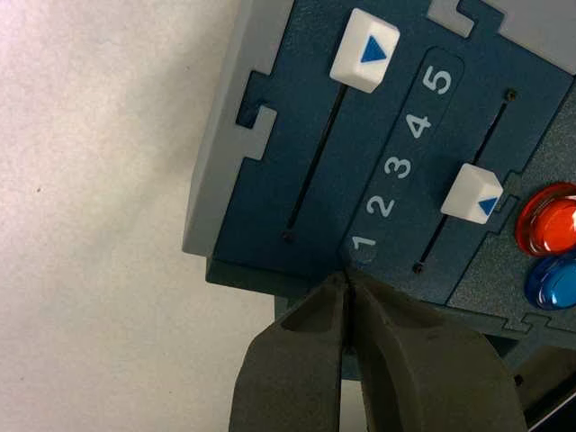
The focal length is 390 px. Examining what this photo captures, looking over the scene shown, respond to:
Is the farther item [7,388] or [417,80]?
[7,388]

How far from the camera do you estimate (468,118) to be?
127 millimetres

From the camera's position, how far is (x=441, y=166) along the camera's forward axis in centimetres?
13.3

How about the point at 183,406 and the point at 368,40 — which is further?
the point at 183,406

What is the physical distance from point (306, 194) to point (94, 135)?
125mm

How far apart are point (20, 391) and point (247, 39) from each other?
0.267 metres

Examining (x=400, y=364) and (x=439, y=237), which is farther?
(x=439, y=237)

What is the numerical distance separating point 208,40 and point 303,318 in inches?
5.83

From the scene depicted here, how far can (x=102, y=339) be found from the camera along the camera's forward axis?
249mm

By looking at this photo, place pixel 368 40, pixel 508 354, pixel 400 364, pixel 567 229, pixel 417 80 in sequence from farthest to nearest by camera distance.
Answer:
pixel 508 354 → pixel 567 229 → pixel 417 80 → pixel 368 40 → pixel 400 364

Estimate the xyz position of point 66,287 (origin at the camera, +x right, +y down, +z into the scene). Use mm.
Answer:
(-125, 41, 229)

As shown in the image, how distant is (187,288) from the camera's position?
0.243 m

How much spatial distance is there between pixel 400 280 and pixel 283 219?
5.6cm

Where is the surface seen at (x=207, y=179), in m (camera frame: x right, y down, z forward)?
(-0.024, -0.011, 0.122)

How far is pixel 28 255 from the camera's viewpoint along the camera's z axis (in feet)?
0.715

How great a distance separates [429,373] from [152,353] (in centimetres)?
23.0

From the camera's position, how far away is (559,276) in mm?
158

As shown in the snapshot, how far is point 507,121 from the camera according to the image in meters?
0.130

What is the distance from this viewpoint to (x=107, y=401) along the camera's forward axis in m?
0.270

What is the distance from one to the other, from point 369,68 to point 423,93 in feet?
0.097

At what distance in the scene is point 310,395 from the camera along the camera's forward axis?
6.9cm

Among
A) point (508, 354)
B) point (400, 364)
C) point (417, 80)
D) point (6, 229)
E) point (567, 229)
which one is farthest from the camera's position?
point (6, 229)

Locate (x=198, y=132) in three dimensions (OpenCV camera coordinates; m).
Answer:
(-0.045, -0.043, 0.205)
